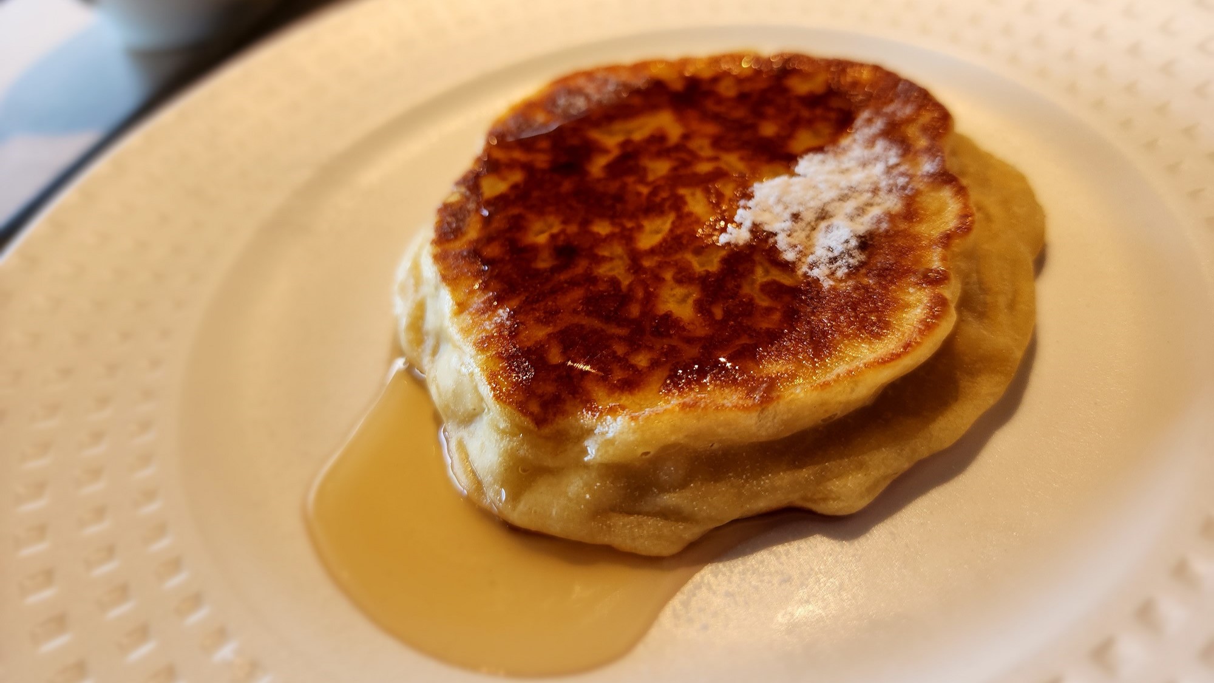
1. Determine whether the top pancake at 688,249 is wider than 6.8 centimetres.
Yep
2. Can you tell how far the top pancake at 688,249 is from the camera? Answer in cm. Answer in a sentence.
The distance from the camera to the top pancake at 688,249 is 18.0 centimetres.
